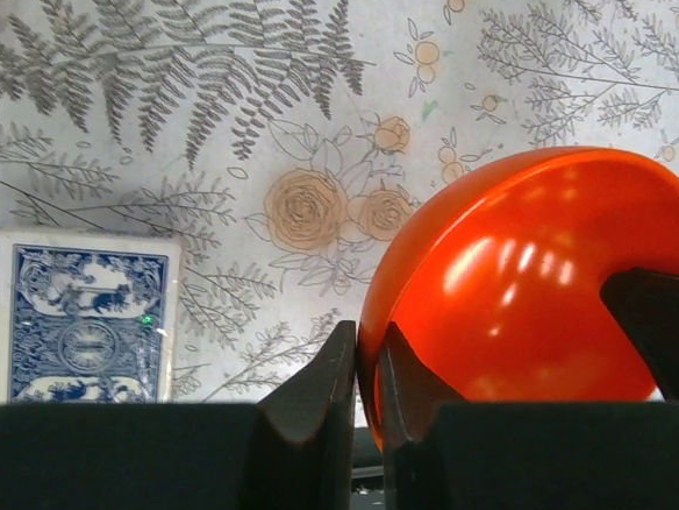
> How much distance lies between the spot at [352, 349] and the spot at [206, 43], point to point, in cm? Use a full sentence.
A straight line from the spot at [352, 349] to the spot at [206, 43] would be 16.4 centimetres long.
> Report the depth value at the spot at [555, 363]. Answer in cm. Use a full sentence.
The distance from the camera to the spot at [555, 363] comes out to 16.9 centimetres.
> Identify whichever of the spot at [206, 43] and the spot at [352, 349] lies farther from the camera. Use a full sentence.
Of the spot at [206, 43] and the spot at [352, 349], the more remote from the camera is the spot at [206, 43].
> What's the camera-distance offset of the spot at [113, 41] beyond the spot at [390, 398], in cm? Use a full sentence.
The spot at [113, 41] sits deeper in the scene than the spot at [390, 398], by 12.0 centimetres.
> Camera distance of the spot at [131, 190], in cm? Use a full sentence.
The depth at the spot at [131, 190] is 22.2 centimetres.
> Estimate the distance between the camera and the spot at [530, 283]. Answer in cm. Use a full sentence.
Relative to the camera, the spot at [530, 283] sits at a depth of 16.6 centimetres.
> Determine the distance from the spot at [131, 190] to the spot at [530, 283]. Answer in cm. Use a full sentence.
Measured point to point, the spot at [131, 190] and the spot at [530, 283] are 16.8 centimetres apart.
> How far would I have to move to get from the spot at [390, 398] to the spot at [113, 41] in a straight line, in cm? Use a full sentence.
The segment joining the spot at [390, 398] and the spot at [113, 41] has a length of 19.4 centimetres.
